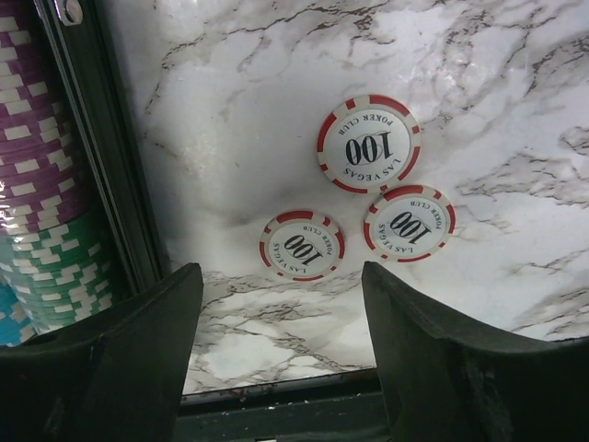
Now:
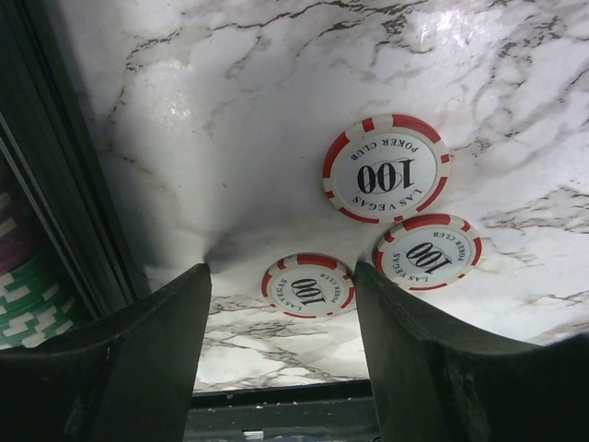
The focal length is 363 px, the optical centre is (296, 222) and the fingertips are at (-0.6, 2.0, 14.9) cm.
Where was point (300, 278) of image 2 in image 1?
[303, 254]
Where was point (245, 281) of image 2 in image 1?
[255, 259]
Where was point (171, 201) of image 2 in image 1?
[193, 182]
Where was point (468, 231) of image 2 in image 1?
[440, 199]
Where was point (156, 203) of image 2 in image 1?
[181, 185]
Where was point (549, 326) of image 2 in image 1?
[538, 298]
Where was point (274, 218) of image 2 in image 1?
[279, 193]
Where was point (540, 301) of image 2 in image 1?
[523, 270]
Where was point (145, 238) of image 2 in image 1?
[170, 219]
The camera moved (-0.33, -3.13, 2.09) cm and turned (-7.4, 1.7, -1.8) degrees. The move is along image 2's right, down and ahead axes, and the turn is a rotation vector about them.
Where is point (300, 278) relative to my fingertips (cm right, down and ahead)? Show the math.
Same point in image 1: (303, 254)
Lens distortion: small
With the camera's turn undone = (303, 254) rotated by (7.4, -1.7, 1.8) degrees = (292, 207)
Parallax in y = 207 - 278 = -71 px
Pixels from centre = 207 - 222 = -15 px
Depth = (focal length * move down - pixels from centre * move ahead) / parallax = (363 * (-3.13) - (-15) * 2.09) / (-71) = (-1136.19 - (-31.35)) / (-71) = -1104.84 / (-71) = 15.6 cm
Right of the camera = (x - centre x) * depth / focal length = (300 - 296) * 15.6 / 363 = 0.2 cm
Down from the camera = (y - centre y) * depth / focal length = (278 - 222) * 15.6 / 363 = 2.4 cm
From the fingertips = (right, down, depth) - fingertips = (0.2, 2.4, 15.6) - (-0.6, 2.0, 14.9) = (0.8, 0.4, 0.7) cm
Between the fingers? yes
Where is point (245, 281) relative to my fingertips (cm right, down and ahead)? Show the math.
Same point in image 1: (255, 259)
Lens distortion: small
With the camera's turn undone = (255, 259) rotated by (7.4, -1.7, 1.8) degrees = (244, 211)
Parallax in y = 211 - 281 = -70 px
Pixels from centre = 211 - 222 = -11 px
Depth = (focal length * move down - pixels from centre * move ahead) / parallax = (363 * (-3.13) - (-11) * 2.09) / (-70) = (-1136.19 - (-22.99)) / (-70) = -1113.2 / (-70) = 15.9 cm
Right of the camera = (x - centre x) * depth / focal length = (245 - 296) * 15.9 / 363 = -2.2 cm
Down from the camera = (y - centre y) * depth / focal length = (281 - 222) * 15.9 / 363 = 2.6 cm
From the fingertips = (right, down, depth) - fingertips = (-2.2, 2.6, 15.9) - (-0.6, 2.0, 14.9) = (-1.6, 0.6, 1.0) cm
Between the fingers? maybe
